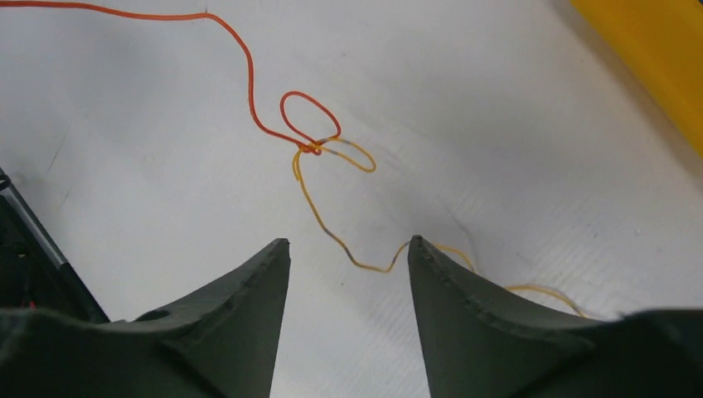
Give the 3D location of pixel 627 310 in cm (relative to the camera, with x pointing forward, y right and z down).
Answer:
(17.7, 14.2, 5.8)

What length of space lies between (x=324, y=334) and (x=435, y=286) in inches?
6.19

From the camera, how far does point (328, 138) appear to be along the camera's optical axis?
0.242 m

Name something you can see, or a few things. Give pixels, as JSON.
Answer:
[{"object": "fine yellow wire", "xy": [313, 207]}]

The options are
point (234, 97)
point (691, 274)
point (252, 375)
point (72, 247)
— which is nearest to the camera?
point (252, 375)

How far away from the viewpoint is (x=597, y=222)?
183 millimetres

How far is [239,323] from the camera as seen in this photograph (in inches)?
3.30

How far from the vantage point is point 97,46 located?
0.334 metres

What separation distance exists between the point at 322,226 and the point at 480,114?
0.121 m

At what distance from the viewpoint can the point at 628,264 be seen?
17.7 cm

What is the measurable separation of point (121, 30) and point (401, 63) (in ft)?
0.871

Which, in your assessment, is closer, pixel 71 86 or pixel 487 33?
pixel 487 33

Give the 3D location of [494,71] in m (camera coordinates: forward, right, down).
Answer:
(0.204, 0.084, -0.072)

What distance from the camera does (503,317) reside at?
0.218 feet

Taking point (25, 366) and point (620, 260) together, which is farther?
point (620, 260)

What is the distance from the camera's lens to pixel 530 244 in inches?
7.66

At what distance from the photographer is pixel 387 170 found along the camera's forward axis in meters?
0.226

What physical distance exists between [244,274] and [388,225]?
135 mm
